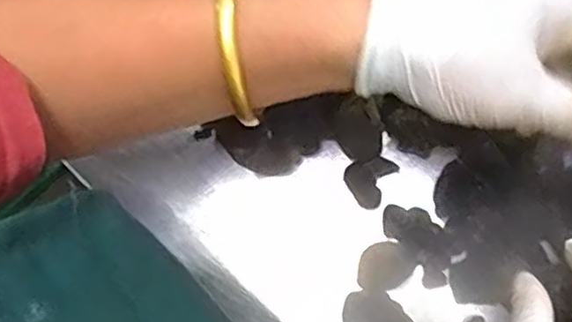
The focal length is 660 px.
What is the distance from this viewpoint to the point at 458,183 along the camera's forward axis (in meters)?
0.35

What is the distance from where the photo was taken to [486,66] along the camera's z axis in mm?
240

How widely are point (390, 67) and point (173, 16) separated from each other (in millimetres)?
89

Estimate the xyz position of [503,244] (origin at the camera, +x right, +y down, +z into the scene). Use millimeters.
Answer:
(116, 45, 342)

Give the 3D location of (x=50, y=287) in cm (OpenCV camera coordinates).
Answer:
(-6.3, 3.4, 18.9)

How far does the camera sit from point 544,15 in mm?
237

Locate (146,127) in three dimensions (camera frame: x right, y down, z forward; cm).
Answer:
(-6.0, -1.5, 29.9)

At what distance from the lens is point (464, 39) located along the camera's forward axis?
0.24 metres

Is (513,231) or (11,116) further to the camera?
(513,231)

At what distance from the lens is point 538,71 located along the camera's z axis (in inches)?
9.55

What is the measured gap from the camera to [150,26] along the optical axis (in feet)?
0.87

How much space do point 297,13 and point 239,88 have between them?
3.9 cm

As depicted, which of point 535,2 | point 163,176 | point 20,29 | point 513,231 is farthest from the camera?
point 163,176

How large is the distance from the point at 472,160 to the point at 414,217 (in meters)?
0.04

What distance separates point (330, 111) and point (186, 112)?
9.0cm

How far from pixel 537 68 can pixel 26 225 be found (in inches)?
7.19

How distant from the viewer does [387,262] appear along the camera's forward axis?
0.36m

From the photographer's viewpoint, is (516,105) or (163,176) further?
(163,176)

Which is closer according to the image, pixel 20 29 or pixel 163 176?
pixel 20 29

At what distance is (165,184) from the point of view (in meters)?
0.39

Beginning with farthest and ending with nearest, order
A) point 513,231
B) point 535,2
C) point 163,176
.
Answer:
point 163,176 > point 513,231 > point 535,2

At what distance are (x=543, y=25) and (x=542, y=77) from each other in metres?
0.02

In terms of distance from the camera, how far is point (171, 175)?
38.8 cm
